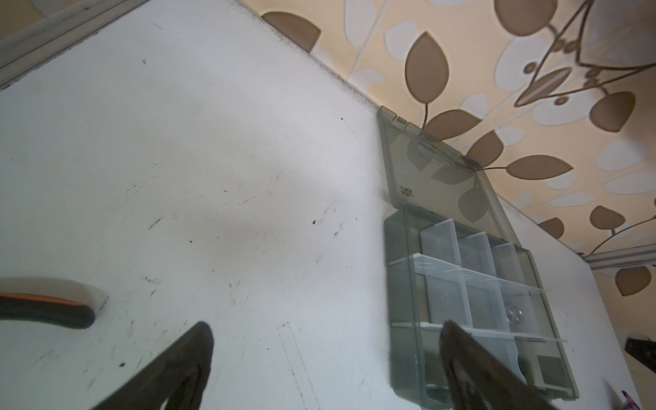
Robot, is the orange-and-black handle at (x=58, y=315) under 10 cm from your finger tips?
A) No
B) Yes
A
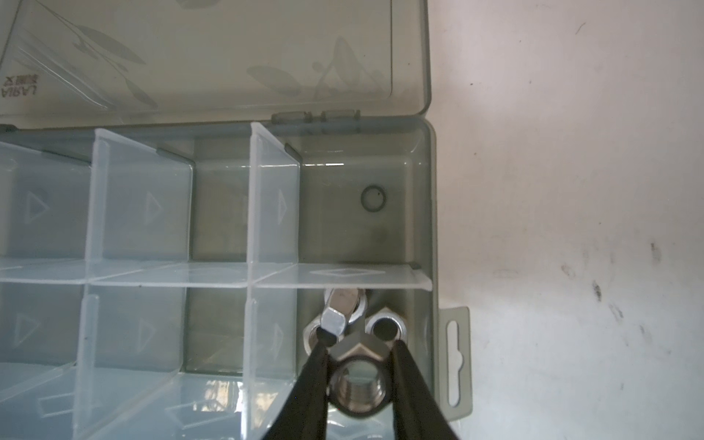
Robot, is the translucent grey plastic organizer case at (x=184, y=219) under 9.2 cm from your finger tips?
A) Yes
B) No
B
